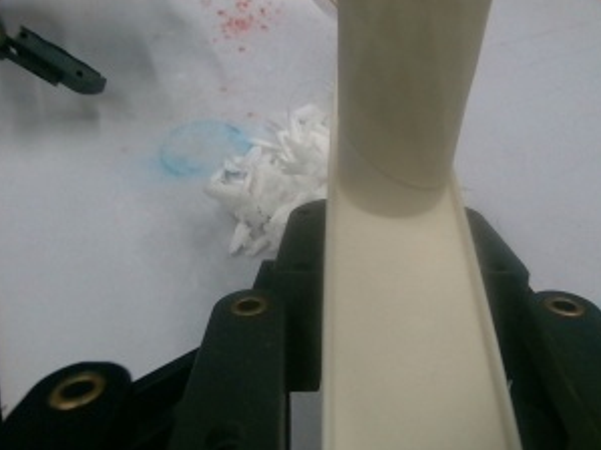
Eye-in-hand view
Query: Can you see whether the spot at (477, 320) or the spot at (248, 79) is farther from the camera? Answer in JSON.
Result: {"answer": "spot at (248, 79)"}
Query: Estimate depth: the spot at (111, 119). Give it in mm. No need to be exact. Answer in JSON.
Result: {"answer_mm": 255}
Query: Which is further into the scene, the spot at (394, 296) or the spot at (61, 280)? Answer in JSON.
Result: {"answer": "spot at (61, 280)"}
Query: Please report the distance between the lens and the spot at (214, 143). Give it in mm. No need to be exact. Answer in JSON.
Result: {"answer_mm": 243}
Query: Q: distance between the spot at (115, 167) and the spot at (248, 79) in mm? No need to be exact. Answer in JSON.
Result: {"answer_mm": 100}
